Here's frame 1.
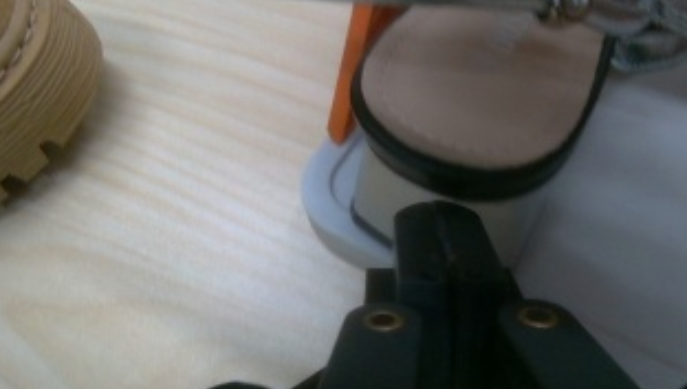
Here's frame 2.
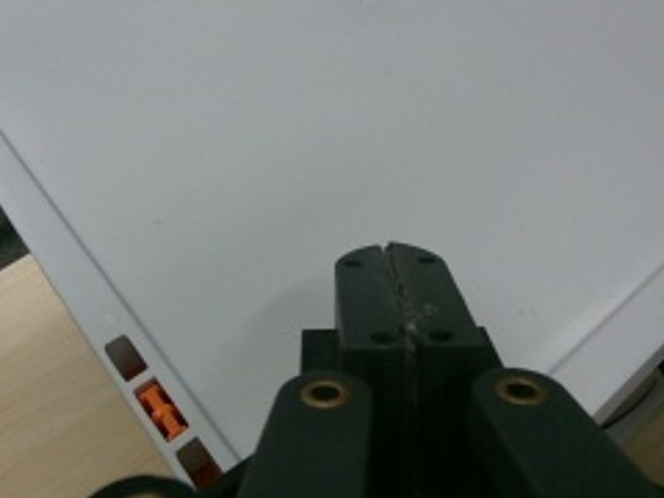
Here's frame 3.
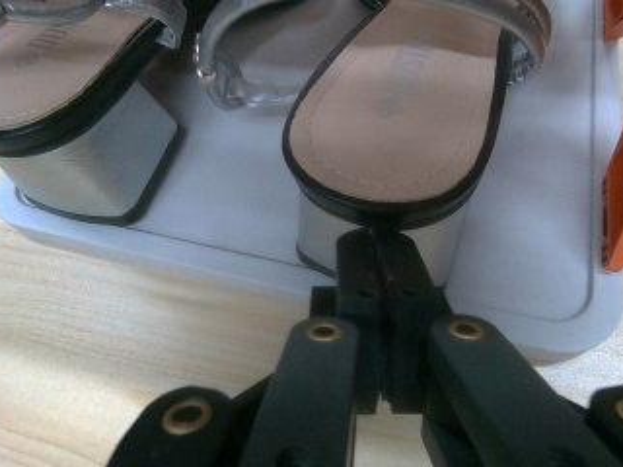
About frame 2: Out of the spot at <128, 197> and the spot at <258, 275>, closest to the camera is the spot at <258, 275>.
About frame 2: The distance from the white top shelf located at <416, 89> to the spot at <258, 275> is 7.7 cm.
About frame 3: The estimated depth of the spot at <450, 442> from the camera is 6.4 cm.
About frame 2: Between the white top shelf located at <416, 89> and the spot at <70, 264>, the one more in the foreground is the spot at <70, 264>.
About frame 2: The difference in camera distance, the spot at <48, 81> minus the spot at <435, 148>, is 3.5 cm.
